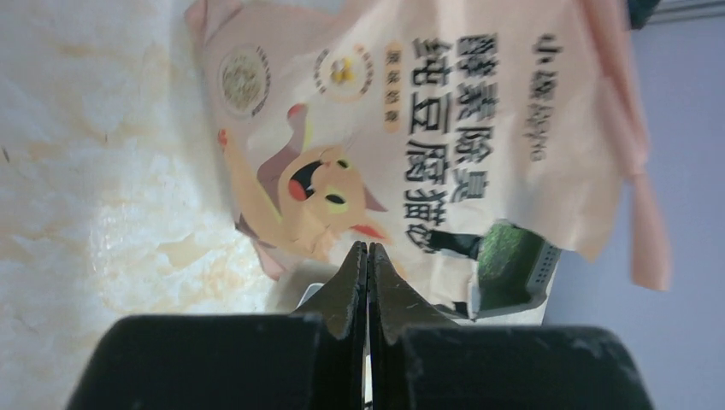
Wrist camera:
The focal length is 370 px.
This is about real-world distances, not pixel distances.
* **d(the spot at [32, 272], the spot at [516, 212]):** 0.341 meters
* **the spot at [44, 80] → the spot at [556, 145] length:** 0.326 meters
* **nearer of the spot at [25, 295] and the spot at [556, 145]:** The spot at [556, 145]
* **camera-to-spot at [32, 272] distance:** 0.264 meters
